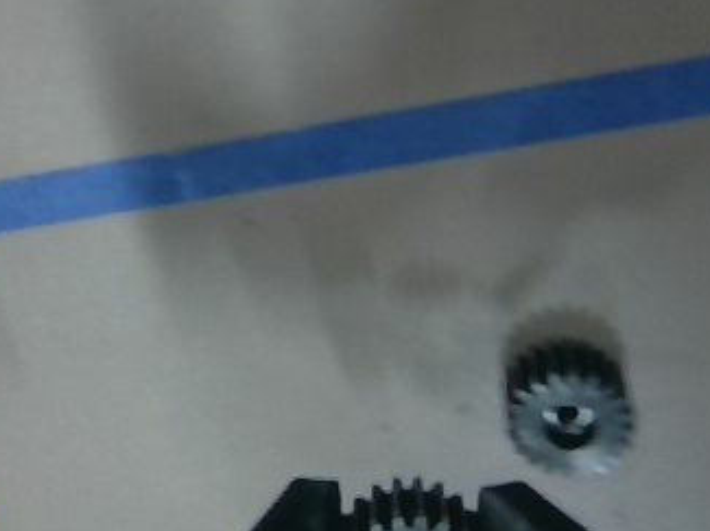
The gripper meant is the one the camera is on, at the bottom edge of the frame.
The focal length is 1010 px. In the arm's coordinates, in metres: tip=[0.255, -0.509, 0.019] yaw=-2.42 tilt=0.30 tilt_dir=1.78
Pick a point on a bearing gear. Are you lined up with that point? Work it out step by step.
Bearing gear: pixel (566, 396)
Going straight down, the gripper lands at: (416, 421)
Error right in the picture ≈ 0.026 m
Error up in the picture ≈ 0.009 m
Picture right, in the arm's axes = (cos(yaw), sin(yaw)) = (cos(-2.42), sin(-2.42)) = (-0.751, -0.661)
Picture up, in the arm's axes = (-sin(yaw), cos(yaw)) = (0.661, -0.751)
Move = error right · picture right + error up · picture up = 0.026 · (-0.751, -0.661) + 0.009 · (0.661, -0.751) = (-0.014, -0.024) m
New position = tip + move = (0.255, -0.509) + (-0.014, -0.024) = (0.241, -0.533) m
Length of the move = √((-0.014)² + (-0.024)²) = 0.028 m
Lined up (within 0.02 m)? 0.028 ≥ 0.02, so no
